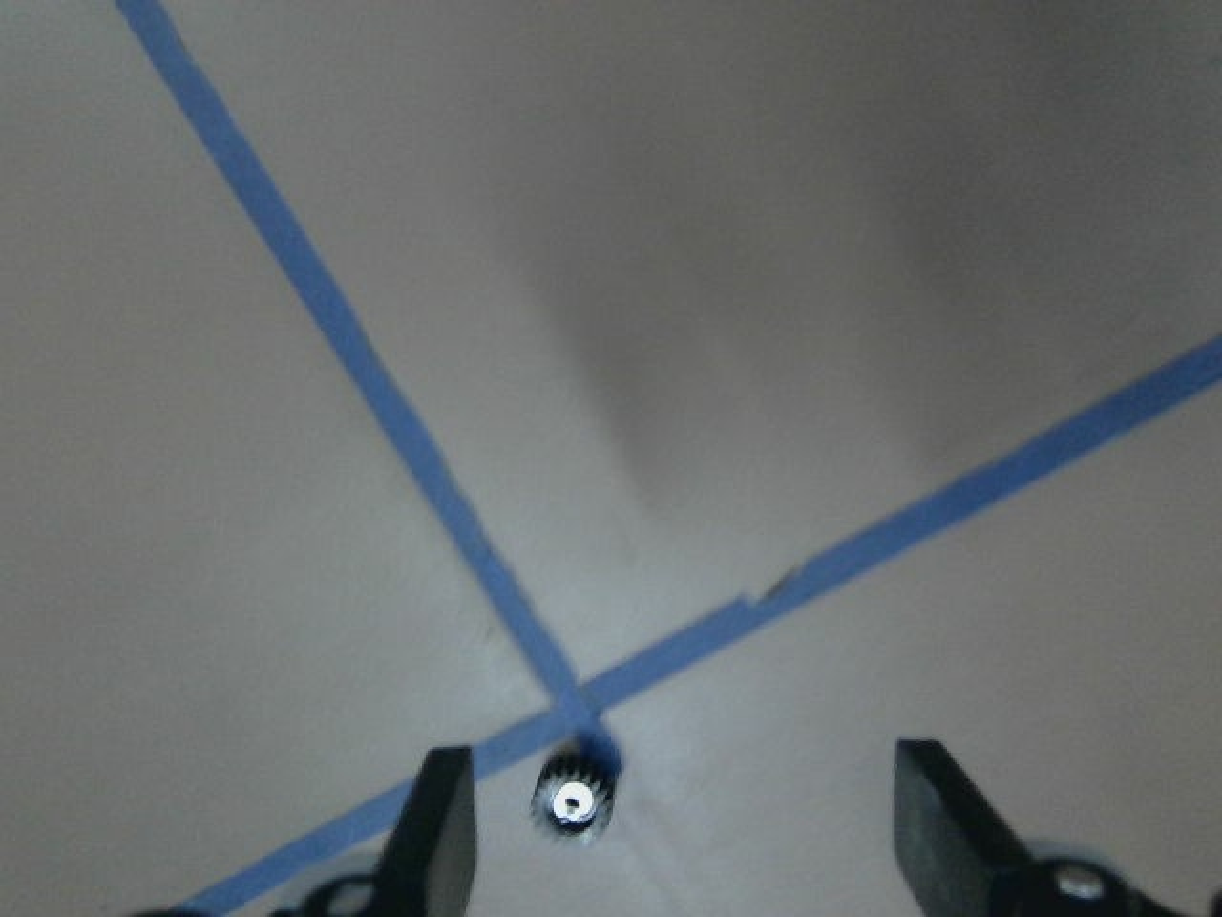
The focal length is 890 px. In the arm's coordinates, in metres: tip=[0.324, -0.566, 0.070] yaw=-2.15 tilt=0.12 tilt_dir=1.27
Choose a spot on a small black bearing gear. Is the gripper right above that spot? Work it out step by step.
Small black bearing gear: at (575, 791)
Where the gripper would land: (692, 638)
Error right in the picture ≈ -0.031 m
Error up in the picture ≈ -0.043 m
Picture right, in the arm's axes = (cos(yaw), sin(yaw)) = (cos(-2.15), sin(-2.15)) = (-0.547, -0.837)
Picture up, in the arm's axes = (-sin(yaw), cos(yaw)) = (0.837, -0.547)
Move = error right × picture right + error up × picture up = -0.031 × (-0.547, -0.837) + (-0.043) × (0.837, -0.547) = (-0.019, 0.049) m
New position = tip + move = (0.324, -0.566) + (-0.019, 0.049) = (0.305, -0.517) m
Length of the move = √((-0.019)² + 0.049²) = 0.053 m
Lined up (within 0.02 m)? 0.053 ≥ 0.02, so no
